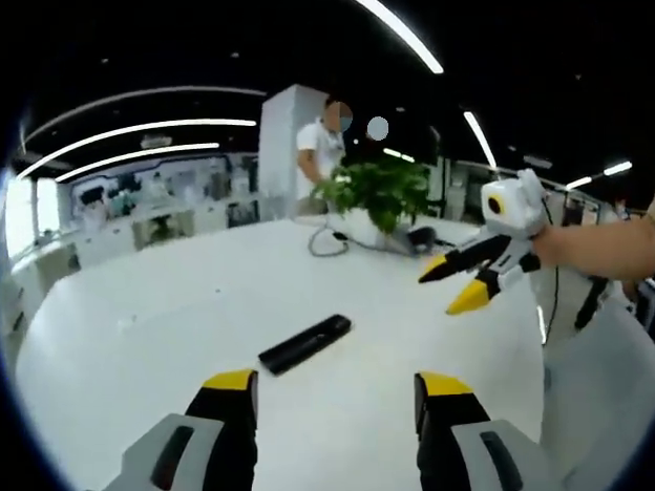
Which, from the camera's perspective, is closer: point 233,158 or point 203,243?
point 203,243

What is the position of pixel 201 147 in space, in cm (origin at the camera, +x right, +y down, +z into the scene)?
(-230.1, -181.7, 329.5)

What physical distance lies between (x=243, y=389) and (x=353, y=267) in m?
0.510

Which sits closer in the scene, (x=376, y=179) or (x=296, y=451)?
(x=296, y=451)

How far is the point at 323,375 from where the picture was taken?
0.238 meters

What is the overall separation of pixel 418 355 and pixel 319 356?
0.454 feet

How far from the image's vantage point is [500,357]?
0.757 feet

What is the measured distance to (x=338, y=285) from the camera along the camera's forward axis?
477 millimetres

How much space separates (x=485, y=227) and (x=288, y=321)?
337 mm

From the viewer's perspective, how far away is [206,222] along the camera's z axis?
8.138 feet

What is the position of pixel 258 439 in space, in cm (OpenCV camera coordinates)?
(-7.0, 18.3, 14.6)

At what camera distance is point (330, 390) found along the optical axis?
0.215 meters

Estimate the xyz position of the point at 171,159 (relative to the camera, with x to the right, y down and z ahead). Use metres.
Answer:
(-2.764, -1.567, 3.026)

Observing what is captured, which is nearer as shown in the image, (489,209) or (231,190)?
(489,209)

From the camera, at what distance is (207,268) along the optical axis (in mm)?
552

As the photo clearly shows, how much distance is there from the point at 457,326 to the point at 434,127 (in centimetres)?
207.3

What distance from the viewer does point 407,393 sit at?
7.96 inches

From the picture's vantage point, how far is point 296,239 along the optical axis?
83.5cm

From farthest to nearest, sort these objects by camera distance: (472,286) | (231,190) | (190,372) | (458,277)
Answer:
(231,190) > (458,277) > (190,372) > (472,286)

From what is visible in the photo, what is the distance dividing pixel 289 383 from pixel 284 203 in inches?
113.86

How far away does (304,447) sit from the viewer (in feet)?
0.467

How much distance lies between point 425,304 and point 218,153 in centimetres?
421.0

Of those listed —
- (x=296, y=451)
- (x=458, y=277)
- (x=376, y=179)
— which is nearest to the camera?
(x=296, y=451)
